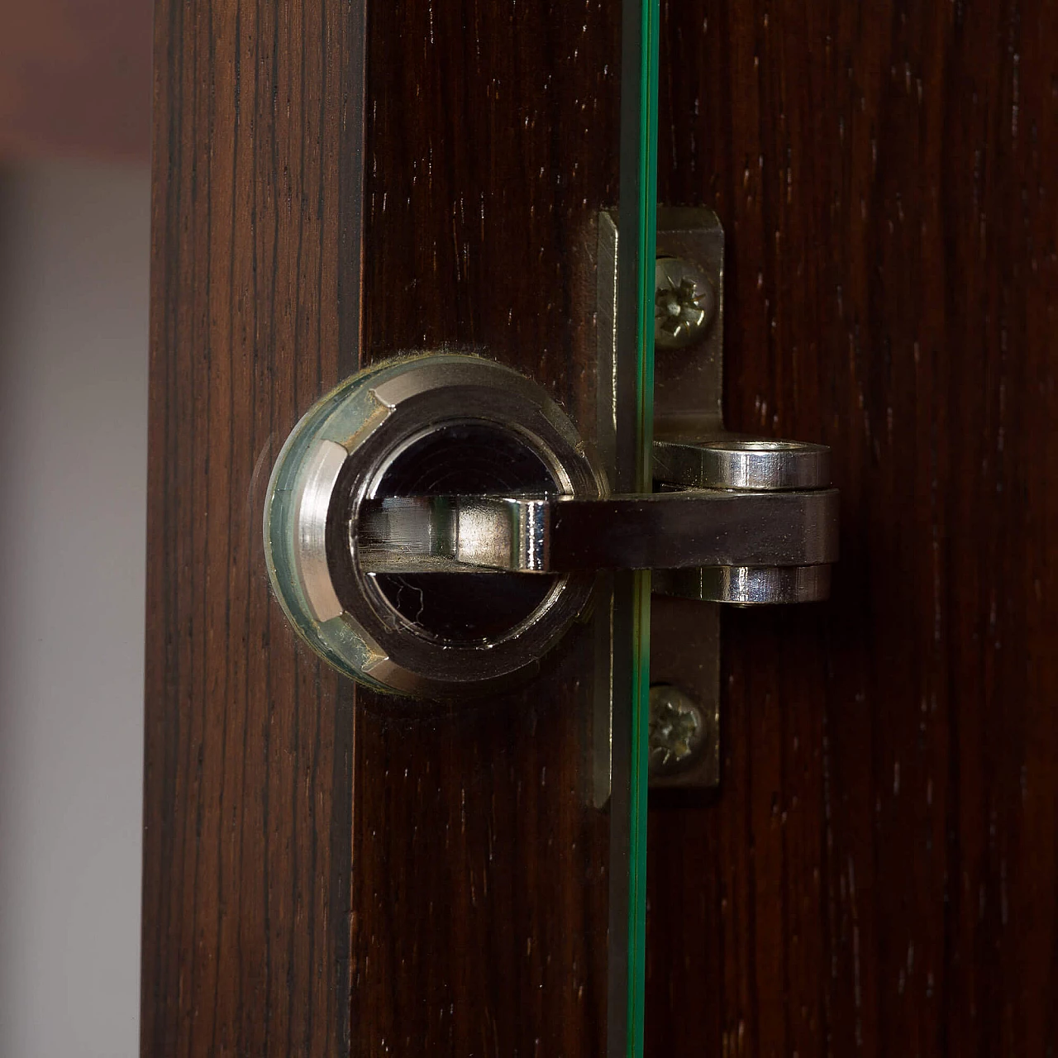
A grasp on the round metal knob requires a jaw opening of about 2.9 centimetres.
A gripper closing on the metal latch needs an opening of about 3.6 centimetres.
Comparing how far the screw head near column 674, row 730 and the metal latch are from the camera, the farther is the screw head.
